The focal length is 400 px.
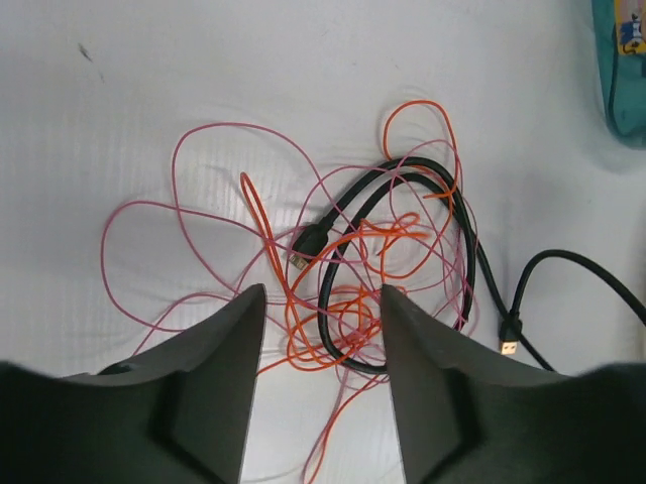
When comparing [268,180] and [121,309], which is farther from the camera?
[268,180]

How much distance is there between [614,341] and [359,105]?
369mm

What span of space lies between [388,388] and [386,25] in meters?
0.234

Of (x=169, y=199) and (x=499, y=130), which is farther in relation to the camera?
(x=499, y=130)

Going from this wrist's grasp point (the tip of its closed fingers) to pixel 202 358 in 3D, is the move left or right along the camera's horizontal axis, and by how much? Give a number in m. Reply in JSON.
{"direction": "left", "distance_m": 0.026}

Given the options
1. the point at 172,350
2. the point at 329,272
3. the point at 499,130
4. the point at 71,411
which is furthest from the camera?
the point at 499,130

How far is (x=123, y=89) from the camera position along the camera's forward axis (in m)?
0.180

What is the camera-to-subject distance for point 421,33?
24.4 centimetres

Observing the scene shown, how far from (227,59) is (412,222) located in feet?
0.481

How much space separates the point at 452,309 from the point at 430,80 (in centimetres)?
15.9

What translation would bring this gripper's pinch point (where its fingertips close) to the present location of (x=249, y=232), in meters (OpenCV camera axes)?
(-0.039, -0.026, 0.066)

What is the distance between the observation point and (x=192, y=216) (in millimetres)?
201

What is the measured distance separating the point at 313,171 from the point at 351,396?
149 millimetres

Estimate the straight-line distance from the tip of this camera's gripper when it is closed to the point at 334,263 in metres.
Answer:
0.086

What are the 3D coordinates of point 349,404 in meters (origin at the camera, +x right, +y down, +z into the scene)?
(0.016, 0.105, 0.264)

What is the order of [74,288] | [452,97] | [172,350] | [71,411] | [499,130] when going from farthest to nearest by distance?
[499,130], [452,97], [74,288], [172,350], [71,411]

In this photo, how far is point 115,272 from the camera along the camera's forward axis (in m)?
0.190

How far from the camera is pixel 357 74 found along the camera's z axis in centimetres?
22.9

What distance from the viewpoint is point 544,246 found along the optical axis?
0.328 metres

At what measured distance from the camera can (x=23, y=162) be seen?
0.551 ft

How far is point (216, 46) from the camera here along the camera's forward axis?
194mm

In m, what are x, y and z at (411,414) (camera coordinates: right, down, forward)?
(0.025, 0.049, 0.116)

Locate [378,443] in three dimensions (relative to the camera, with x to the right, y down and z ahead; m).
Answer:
(0.038, 0.139, 0.281)

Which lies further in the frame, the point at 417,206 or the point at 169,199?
the point at 417,206

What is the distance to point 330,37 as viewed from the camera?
0.718ft

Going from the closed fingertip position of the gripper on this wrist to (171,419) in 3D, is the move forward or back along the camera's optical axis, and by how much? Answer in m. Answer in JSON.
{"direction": "back", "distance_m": 0.078}
